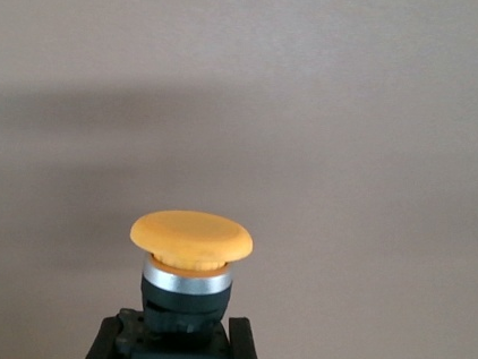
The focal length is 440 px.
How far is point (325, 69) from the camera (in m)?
0.318
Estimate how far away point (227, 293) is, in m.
0.143
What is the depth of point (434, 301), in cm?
36.4
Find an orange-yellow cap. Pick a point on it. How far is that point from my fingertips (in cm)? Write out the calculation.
Where the fingertips would meet: pixel (176, 340), depth ≈ 16.4 cm
Orange-yellow cap: pixel (188, 240), depth ≈ 13.9 cm
Ahead = object depth - fingertip depth = 13.9 - 16.4 = -2.5 cm
Right of the fingertips ≈ 0.5 cm
Down from the fingertips ≈ -4.1 cm
Total distance = √(ahead² + right² + down²) = √((-2.5)² + 0.5² + (-4.1)²) = 4.8 cm
